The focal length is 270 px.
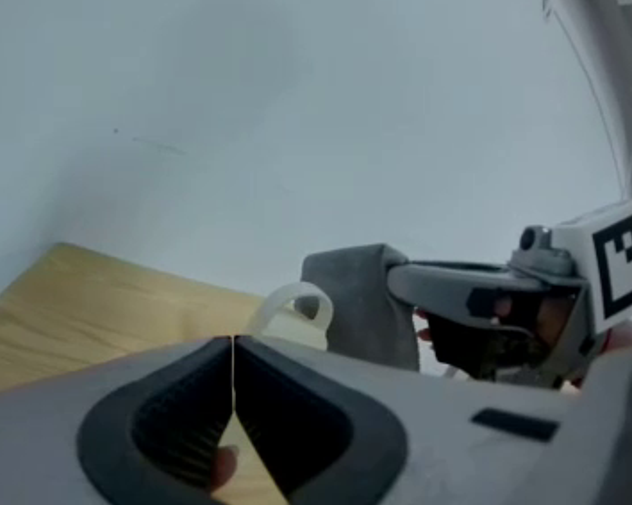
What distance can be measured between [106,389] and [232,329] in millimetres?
407

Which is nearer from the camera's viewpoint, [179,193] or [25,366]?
[25,366]

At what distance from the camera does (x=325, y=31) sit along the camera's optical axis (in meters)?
0.436

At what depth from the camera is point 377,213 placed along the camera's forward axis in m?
0.651

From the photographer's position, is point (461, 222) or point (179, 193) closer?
point (179, 193)

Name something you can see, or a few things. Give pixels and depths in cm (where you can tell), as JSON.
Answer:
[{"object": "cloth", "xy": [359, 300], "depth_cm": 21.7}, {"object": "cup", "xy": [295, 311]}]

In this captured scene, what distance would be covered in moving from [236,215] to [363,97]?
0.364 m

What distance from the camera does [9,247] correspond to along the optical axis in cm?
31.4

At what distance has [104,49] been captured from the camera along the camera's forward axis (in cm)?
27.3

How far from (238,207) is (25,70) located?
0.491 meters

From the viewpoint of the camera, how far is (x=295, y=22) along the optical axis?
0.404 m

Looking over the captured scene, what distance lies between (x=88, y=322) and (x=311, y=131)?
50.5 cm

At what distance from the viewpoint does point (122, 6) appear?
0.254 m

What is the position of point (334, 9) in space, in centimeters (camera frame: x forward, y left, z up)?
(42.6, -7.4, 47.7)

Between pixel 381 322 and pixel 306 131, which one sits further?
pixel 306 131

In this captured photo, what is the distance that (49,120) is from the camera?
0.895 feet

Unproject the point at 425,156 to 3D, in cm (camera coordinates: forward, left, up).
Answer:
(65.6, -28.1, 22.6)

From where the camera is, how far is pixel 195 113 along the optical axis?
1.289 feet
